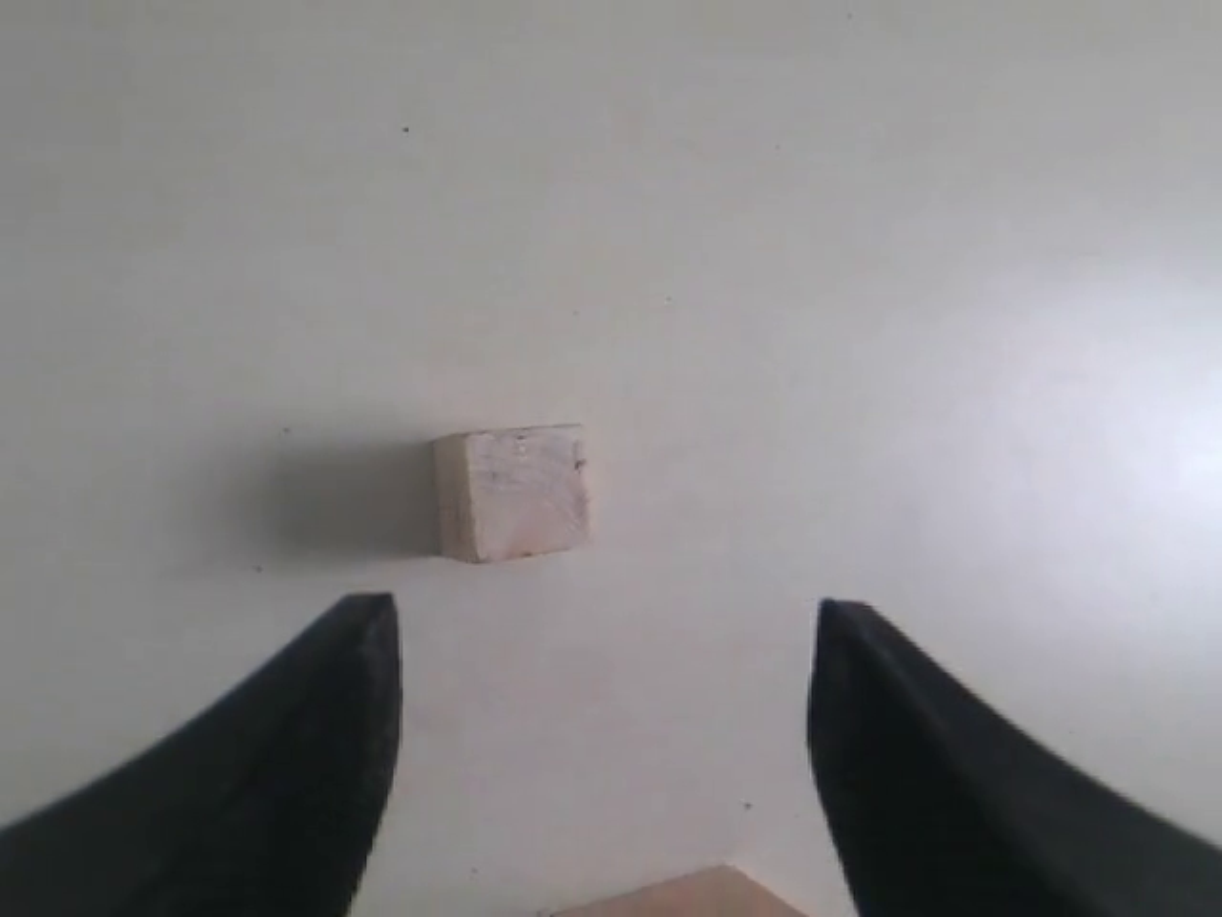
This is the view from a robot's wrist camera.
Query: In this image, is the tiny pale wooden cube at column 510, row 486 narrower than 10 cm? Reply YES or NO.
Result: YES
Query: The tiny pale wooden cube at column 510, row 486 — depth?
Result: Roughly 28.4 cm.
